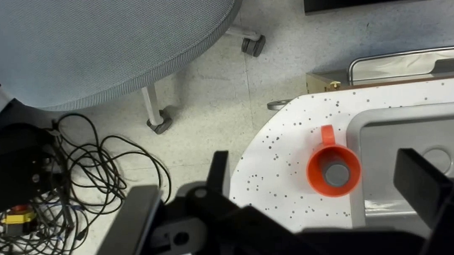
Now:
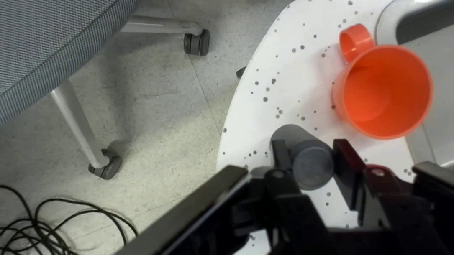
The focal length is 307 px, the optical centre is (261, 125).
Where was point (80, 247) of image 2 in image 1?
[127, 177]
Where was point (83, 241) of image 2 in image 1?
[130, 173]
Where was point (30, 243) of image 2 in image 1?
[93, 163]
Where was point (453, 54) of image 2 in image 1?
[415, 142]
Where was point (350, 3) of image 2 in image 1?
[336, 105]
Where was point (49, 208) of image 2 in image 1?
[112, 142]
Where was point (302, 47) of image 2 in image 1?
[300, 123]
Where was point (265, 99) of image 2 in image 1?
[270, 147]
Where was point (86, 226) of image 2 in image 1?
[134, 163]
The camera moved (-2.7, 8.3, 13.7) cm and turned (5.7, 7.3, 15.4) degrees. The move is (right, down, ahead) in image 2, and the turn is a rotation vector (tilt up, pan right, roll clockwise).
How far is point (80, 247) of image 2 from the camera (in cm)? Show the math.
Match in image 1: (127, 177)
Lens distortion: small
With the camera's turn undone = (127, 177) rotated by (-5.7, -7.3, -15.4) degrees = (98, 256)
Shift in x = 98 - 80 = 18 px
Pixels from centre = 98 - 261 = -163 px
Depth = (focal length · move right - pixels from centre · move ahead) / shift = (307 · (-2.7) - (-163) · 13.7) / 18 = (-828.9 - (-2233.1)) / 18 = 1404.2 / 18 = 78.0 cm
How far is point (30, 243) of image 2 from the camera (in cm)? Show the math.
Match in image 1: (93, 163)
Lens distortion: small
With the camera's turn undone = (93, 163) rotated by (-5.7, -7.3, -15.4) degrees = (56, 253)
Shift in x = 56 - 30 = 26 px
Pixels from centre = 56 - 261 = -205 px
Depth = (focal length · move right - pixels from centre · move ahead) / shift = (307 · (-2.7) - (-205) · 13.7) / 26 = (-828.9 - (-2808.5)) / 26 = 1979.6 / 26 = 76.1 cm
